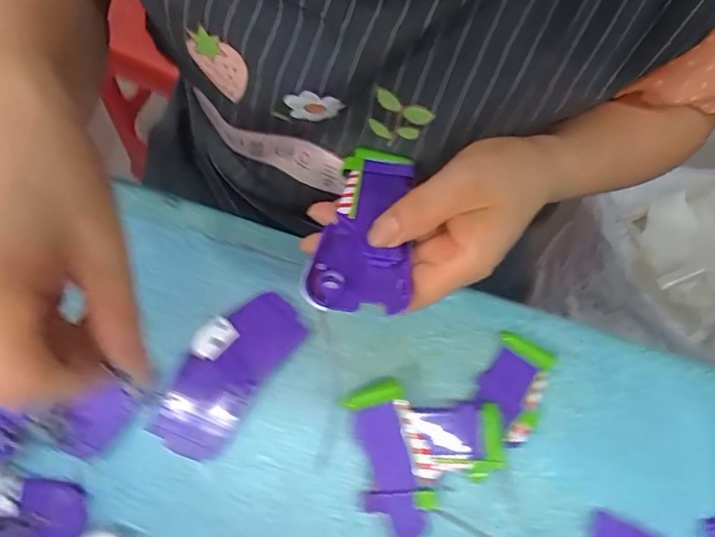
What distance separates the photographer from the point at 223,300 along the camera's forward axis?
32.8 cm

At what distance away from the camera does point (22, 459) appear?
291 millimetres

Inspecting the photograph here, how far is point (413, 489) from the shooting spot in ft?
0.95

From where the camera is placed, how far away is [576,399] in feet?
1.05

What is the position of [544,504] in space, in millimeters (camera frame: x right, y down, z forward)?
(114, 144, 301)

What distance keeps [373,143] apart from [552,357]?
0.18 meters

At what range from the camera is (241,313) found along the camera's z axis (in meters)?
0.33

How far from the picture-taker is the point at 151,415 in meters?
0.30

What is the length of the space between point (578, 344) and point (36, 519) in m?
0.34

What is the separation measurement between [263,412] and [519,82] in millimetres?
244

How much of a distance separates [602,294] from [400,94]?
549 mm

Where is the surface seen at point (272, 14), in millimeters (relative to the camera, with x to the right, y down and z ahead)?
(-44, -131, 254)

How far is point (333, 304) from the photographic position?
0.23 metres

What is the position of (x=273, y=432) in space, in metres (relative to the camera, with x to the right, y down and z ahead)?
(-0.053, 0.102, 0.307)

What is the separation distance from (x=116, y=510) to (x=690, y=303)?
0.83m

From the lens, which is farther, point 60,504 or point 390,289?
point 60,504

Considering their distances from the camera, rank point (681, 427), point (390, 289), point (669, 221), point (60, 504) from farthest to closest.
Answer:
point (669, 221) > point (681, 427) > point (60, 504) > point (390, 289)

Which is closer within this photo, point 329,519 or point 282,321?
point 329,519

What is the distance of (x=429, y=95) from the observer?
0.28 meters

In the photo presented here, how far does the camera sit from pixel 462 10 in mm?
243

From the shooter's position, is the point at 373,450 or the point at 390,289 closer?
the point at 390,289

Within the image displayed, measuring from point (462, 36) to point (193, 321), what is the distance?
0.23 meters

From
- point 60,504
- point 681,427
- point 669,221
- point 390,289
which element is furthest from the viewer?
point 669,221
